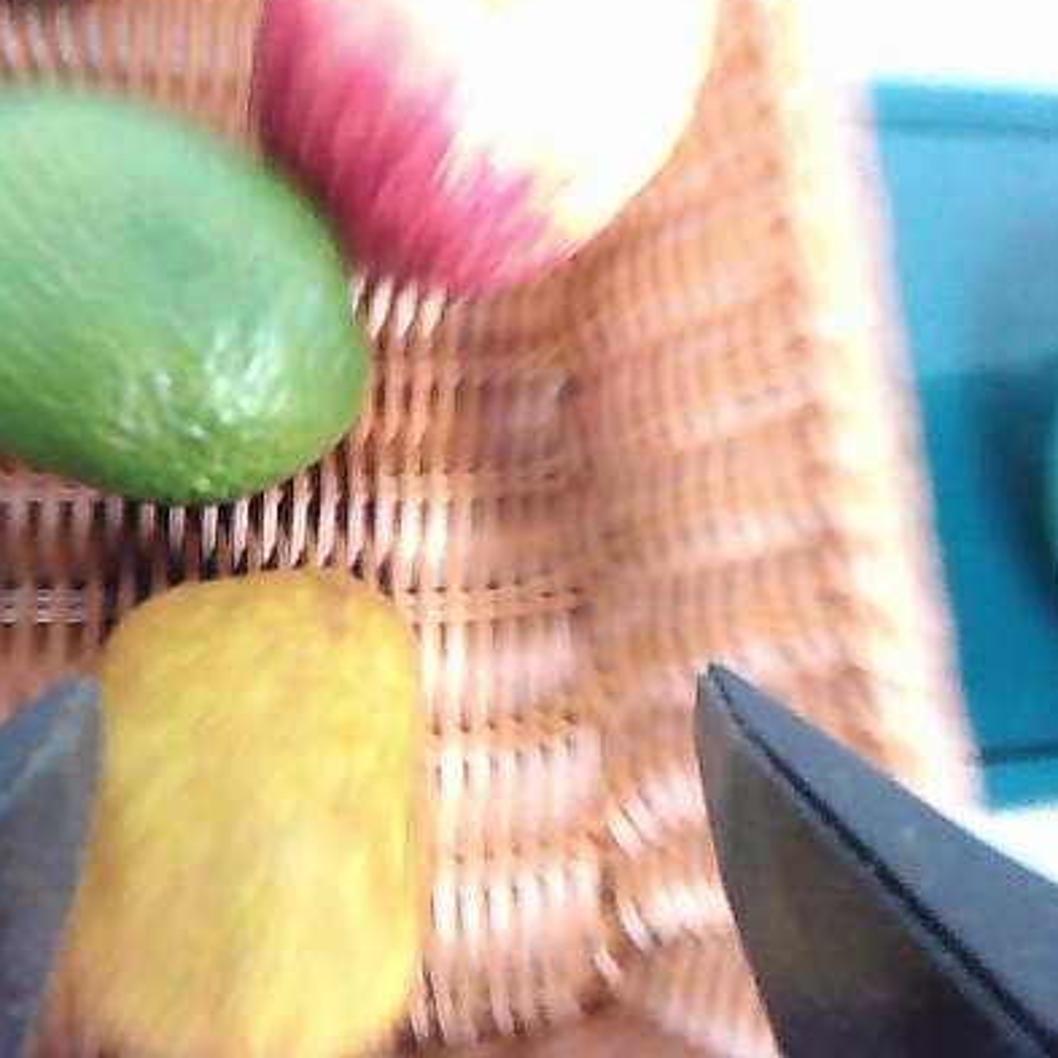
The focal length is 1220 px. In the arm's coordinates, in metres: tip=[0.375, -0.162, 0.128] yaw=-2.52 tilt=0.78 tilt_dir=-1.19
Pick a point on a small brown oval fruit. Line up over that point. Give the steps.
Small brown oval fruit: pixel (249, 803)
Going straight down, the gripper lands at: (328, 766)
Offset right in the image: about -0.011 m
Offset up in the image: about -0.005 m
Image right, in the arm's axes = (cos(yaw), sin(yaw)) = (cos(-2.52), sin(-2.52)) = (-0.813, -0.582)
Image up, in the arm's axes = (-sin(yaw), cos(yaw)) = (0.582, -0.813)
Move = offset right * image right + offset up * image up = -0.011 * (-0.813, -0.582) + (-0.005) * (0.582, -0.813) = (0.006, 0.010) m
Target = tip + move = (0.375, -0.162) + (0.006, 0.010) = (0.381, -0.152) m
Distance to move = sqrt(0.006^2 + 0.010^2) = 0.012 m
Lined up before the move (within 0.02 m)? 0.012 < 0.02, so yes
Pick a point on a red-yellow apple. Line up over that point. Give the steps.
Red-yellow apple: pixel (494, 25)
Going straight down, the gripper lands at: (328, 766)
Offset right in the image: about 0.017 m
Offset up in the image: about 0.101 m
Image right, in the arm's axes = (cos(yaw), sin(yaw)) = (cos(-2.52), sin(-2.52)) = (-0.813, -0.582)
Image up, in the arm's axes = (-sin(yaw), cos(yaw)) = (0.582, -0.813)
Move = offset right * image right + offset up * image up = 0.017 * (-0.813, -0.582) + 0.101 * (0.582, -0.813) = (0.045, -0.092) m
Target = tip + move = (0.375, -0.162) + (0.045, -0.092) = (0.420, -0.254) m
Distance to move = sqrt(0.045^2 + (-0.092)^2) = 0.102 m
Lined up before the move (within 0.02 m)? 0.102 >= 0.02, so no
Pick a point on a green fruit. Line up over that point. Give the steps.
Green fruit: pixel (103, 292)
Going straight down, the gripper lands at: (328, 766)
Offset right in the image: about -0.036 m
Offset up in the image: about 0.065 m
Image right, in the arm's axes = (cos(yaw), sin(yaw)) = (cos(-2.52), sin(-2.52)) = (-0.813, -0.582)
Image up, in the arm's axes = (-sin(yaw), cos(yaw)) = (0.582, -0.813)
Move = offset right * image right + offset up * image up = -0.036 * (-0.813, -0.582) + 0.065 * (0.582, -0.813) = (0.067, -0.032) m
Target = tip + move = (0.375, -0.162) + (0.067, -0.032) = (0.442, -0.194) m
Distance to move = sqrt(0.067^2 + (-0.032)^2) = 0.074 m
Lined up before the move (within 0.02 m)? 0.074 >= 0.02, so no
